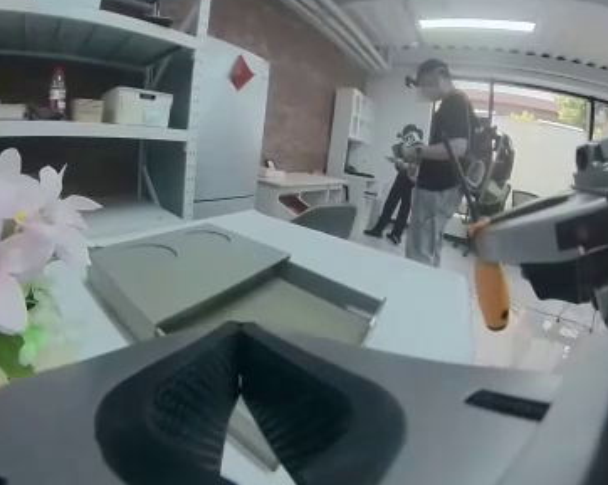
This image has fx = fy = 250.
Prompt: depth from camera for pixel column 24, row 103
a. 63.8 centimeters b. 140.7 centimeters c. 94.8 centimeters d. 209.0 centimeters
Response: a. 63.8 centimeters

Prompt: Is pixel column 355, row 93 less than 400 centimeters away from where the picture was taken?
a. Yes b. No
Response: a. Yes

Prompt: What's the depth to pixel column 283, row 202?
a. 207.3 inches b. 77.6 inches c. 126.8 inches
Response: b. 77.6 inches

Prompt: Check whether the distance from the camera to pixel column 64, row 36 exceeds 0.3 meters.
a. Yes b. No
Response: a. Yes

